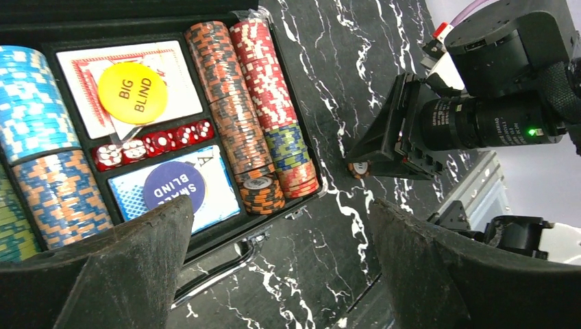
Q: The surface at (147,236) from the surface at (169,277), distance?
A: roughly 2.9 centimetres
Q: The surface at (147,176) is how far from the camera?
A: roughly 23.0 centimetres
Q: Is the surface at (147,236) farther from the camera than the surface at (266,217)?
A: no
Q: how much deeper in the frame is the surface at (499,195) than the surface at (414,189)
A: roughly 16.8 centimetres
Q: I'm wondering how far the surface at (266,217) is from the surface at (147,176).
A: roughly 10.6 centimetres
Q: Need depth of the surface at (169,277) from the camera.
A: roughly 11.9 centimetres
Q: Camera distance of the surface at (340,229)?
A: roughly 37.5 centimetres
